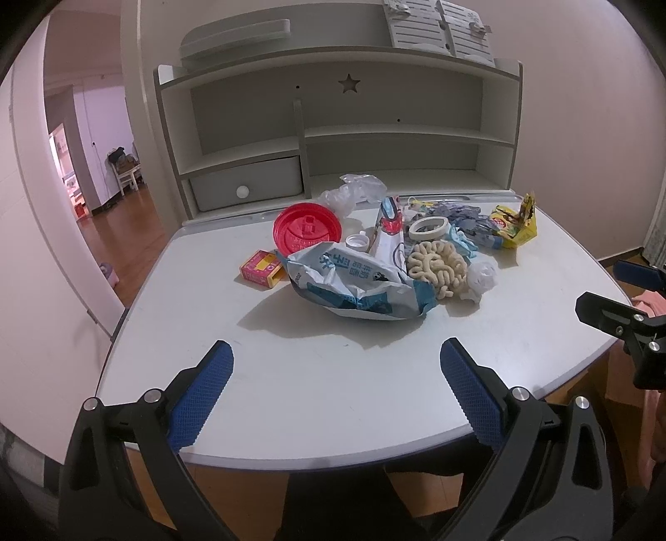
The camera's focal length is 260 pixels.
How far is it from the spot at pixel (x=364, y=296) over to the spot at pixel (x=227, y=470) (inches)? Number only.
7.7

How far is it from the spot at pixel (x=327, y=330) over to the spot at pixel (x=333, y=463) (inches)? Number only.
5.1

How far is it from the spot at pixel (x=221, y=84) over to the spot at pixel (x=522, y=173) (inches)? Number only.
37.6

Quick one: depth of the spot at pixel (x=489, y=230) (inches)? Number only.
12.4

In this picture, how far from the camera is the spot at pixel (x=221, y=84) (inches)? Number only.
16.4

